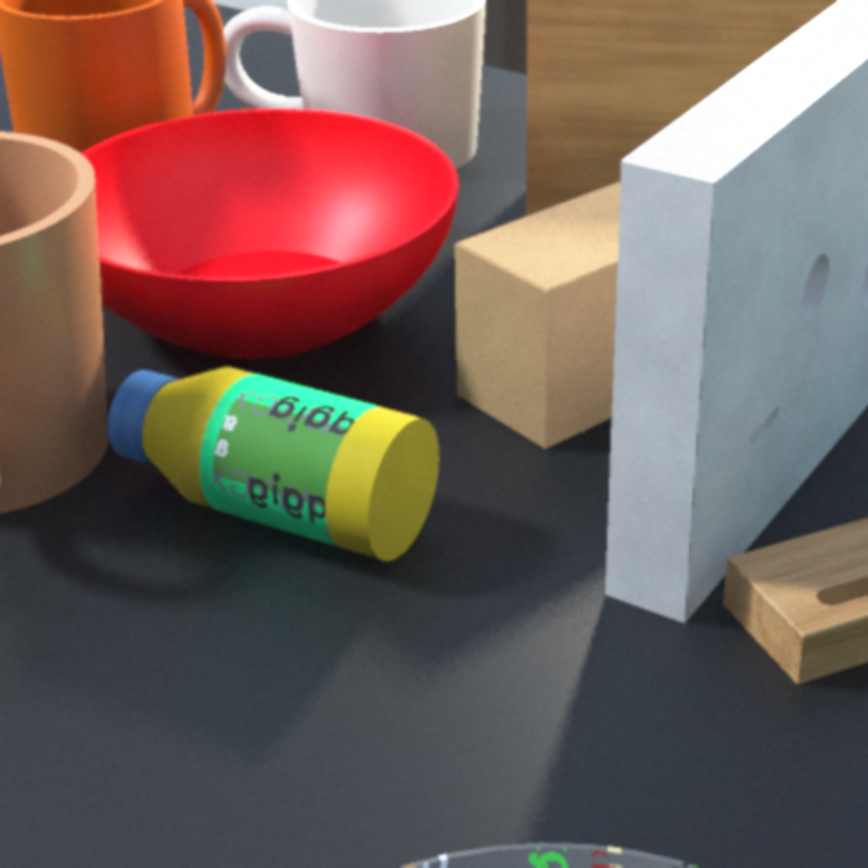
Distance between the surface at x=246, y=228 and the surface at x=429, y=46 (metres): 0.118 metres
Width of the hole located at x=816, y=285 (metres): 0.021 metres
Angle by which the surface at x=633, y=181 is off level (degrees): 90 degrees
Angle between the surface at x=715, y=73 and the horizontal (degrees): 90 degrees
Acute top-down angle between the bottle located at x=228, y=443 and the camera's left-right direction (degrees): 28 degrees
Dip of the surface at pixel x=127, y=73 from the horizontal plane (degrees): 90 degrees
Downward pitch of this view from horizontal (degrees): 32 degrees
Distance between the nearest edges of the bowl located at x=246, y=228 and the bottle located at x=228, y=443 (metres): 0.032 metres
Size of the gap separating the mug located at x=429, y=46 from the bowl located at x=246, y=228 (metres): 0.046 metres
